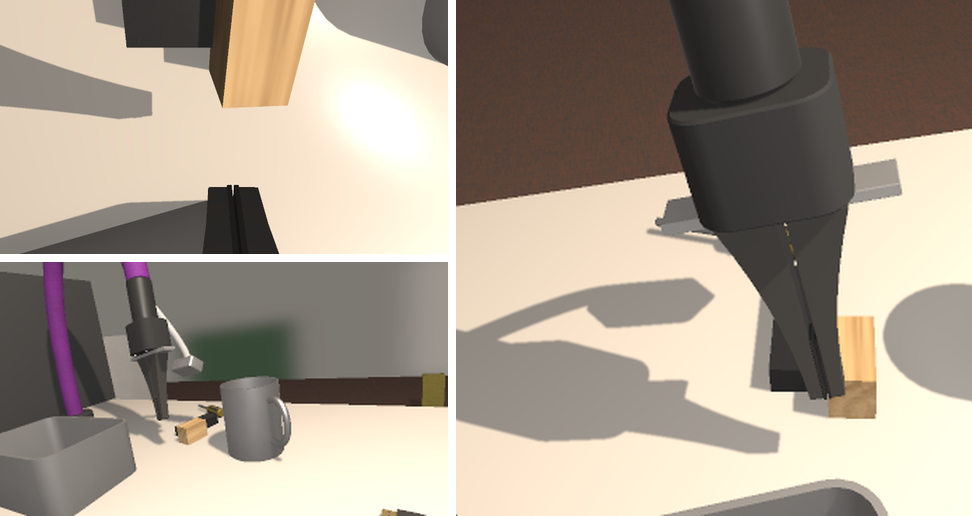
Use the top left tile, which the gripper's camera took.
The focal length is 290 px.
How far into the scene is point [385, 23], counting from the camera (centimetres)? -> It's roughly 13.8 centimetres from the lens.
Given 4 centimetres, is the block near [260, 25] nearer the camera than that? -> no
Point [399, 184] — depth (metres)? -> Point [399, 184] sits about 0.227 metres away.
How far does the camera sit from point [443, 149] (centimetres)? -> Looks like 21.0 centimetres.
